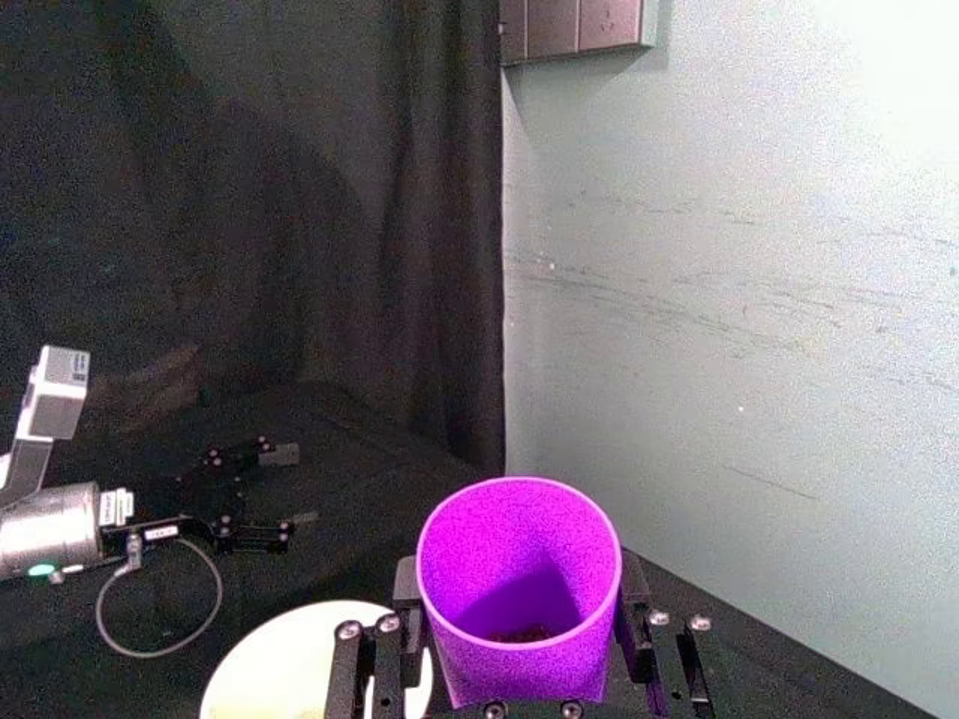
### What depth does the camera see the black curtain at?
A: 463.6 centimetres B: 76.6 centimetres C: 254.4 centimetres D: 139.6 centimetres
B

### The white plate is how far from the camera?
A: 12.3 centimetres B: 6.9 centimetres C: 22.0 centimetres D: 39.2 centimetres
D

